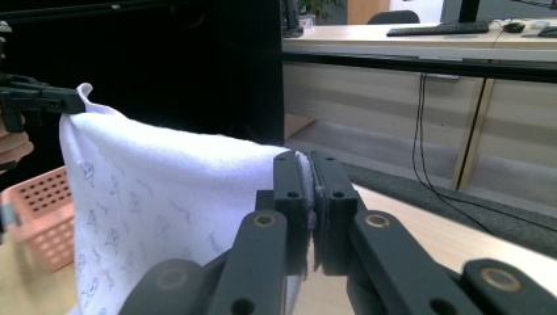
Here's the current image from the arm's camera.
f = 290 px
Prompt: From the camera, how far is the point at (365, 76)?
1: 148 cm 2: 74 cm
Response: 1

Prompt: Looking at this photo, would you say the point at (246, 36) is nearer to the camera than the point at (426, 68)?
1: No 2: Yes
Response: 1

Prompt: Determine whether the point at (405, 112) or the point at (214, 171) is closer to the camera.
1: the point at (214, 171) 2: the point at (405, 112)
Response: 1

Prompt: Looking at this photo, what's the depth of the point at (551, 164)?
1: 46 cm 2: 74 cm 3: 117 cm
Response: 3

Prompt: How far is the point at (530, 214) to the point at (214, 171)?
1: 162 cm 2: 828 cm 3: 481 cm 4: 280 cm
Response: 1

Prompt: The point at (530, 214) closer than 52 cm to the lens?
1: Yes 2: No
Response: 2

